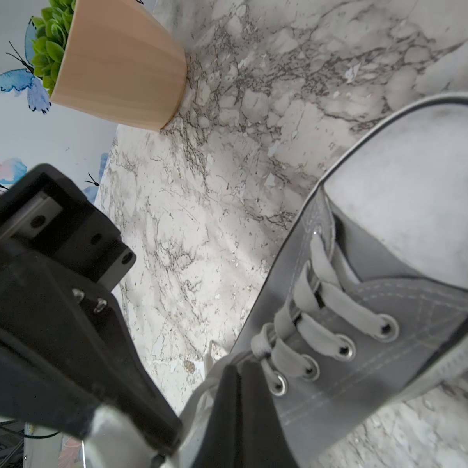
Input: If this image were displayed normally, would the shoe show up on the right or left half?
a. right b. left
Output: a
Input: Which way should the tan pot near (122,72) be pushed to move it toward the nearest side edge of the photo, left or right?
a. left b. right
Output: a
